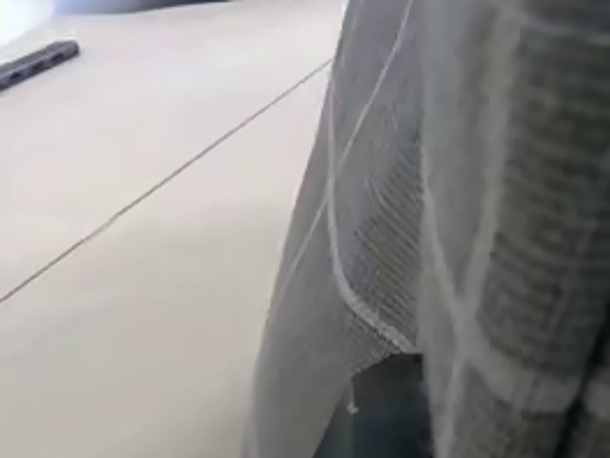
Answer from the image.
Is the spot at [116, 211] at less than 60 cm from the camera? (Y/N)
Y.
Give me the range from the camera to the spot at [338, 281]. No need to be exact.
10 cm.
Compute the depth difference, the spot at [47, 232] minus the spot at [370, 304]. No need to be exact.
30 cm.
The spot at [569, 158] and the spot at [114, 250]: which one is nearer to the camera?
The spot at [569, 158].
